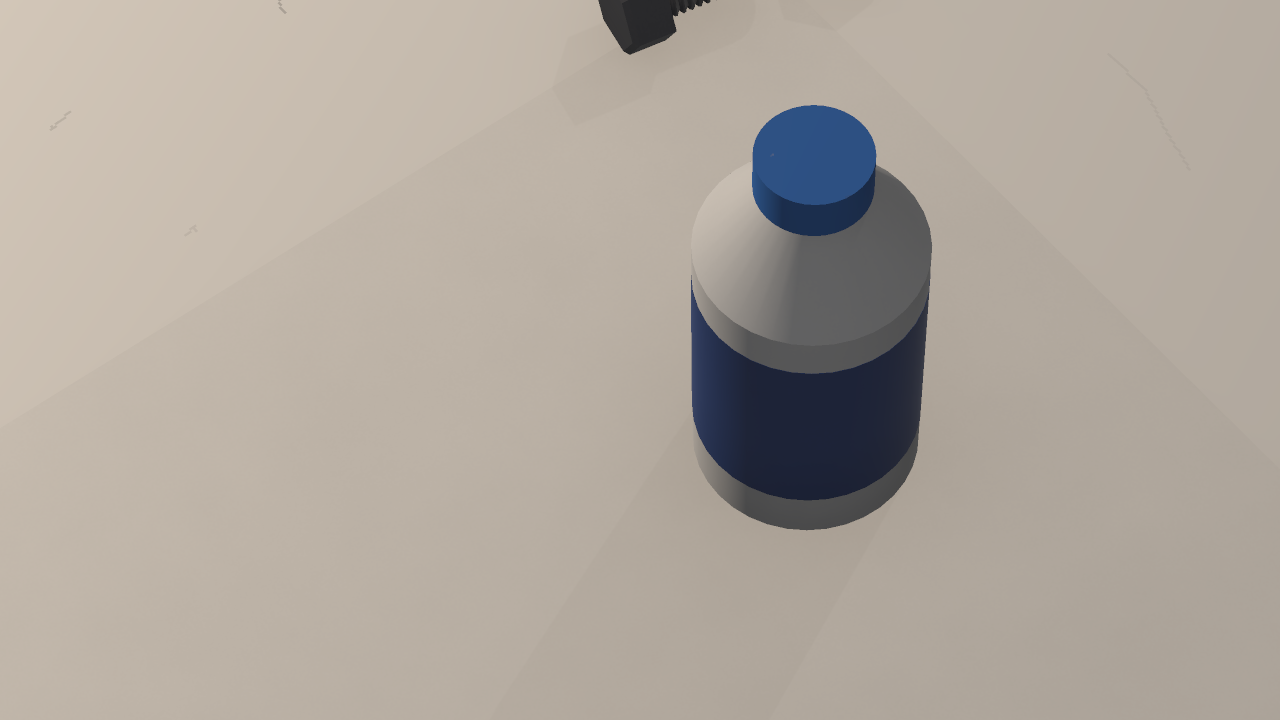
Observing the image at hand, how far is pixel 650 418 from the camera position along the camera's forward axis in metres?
1.162

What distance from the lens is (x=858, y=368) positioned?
108.1 cm

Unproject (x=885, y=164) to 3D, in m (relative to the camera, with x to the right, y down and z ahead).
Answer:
(0.068, -0.054, 1.207)

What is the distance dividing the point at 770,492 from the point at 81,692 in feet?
0.607

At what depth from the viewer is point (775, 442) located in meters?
1.108

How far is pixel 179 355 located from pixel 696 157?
154 millimetres

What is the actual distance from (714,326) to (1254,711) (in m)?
0.171

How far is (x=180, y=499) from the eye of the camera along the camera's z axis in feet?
3.772

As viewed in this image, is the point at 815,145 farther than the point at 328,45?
No

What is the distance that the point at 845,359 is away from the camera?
3.531ft

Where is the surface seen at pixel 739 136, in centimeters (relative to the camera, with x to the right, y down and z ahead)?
(2.8, -6.2, 121.3)

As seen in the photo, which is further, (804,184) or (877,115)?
(877,115)

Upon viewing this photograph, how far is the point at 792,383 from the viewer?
3.556 feet

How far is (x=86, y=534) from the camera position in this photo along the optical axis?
114.4 cm

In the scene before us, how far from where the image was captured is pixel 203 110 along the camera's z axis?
4.006 feet

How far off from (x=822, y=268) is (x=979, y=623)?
0.119 m

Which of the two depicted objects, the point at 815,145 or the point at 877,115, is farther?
the point at 877,115

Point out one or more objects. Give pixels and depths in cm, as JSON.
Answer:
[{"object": "bottle", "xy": [808, 325], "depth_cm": 106.7}]
